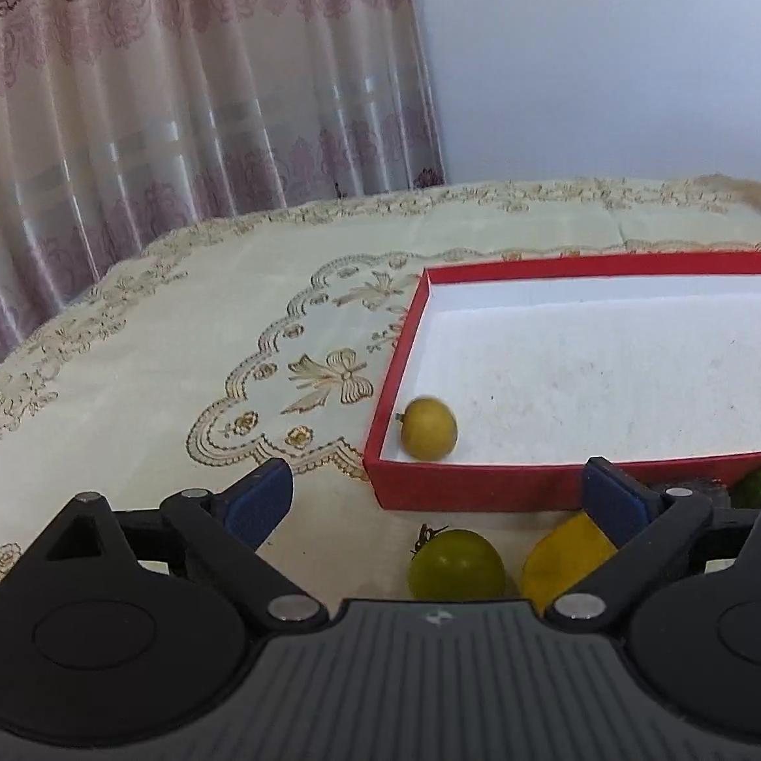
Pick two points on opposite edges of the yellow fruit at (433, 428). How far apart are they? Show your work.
True span: about 2.7 cm
Edges: (400, 431), (456, 426)
Span in pixels = sqrt((456 - 400)^2 + (431 - 426)^2) = 56 px
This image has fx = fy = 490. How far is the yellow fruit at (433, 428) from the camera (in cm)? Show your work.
Depth = focal length * true span / span in pixels = 490 * 2.7 / 56 = 23.6 cm
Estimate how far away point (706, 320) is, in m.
0.30
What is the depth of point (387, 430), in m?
0.24
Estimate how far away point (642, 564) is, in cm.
6.8
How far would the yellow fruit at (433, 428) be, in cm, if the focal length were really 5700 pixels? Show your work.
Depth = focal length * true span / span in pixels = 5700 * 2.7 / 56 = 274.8 cm
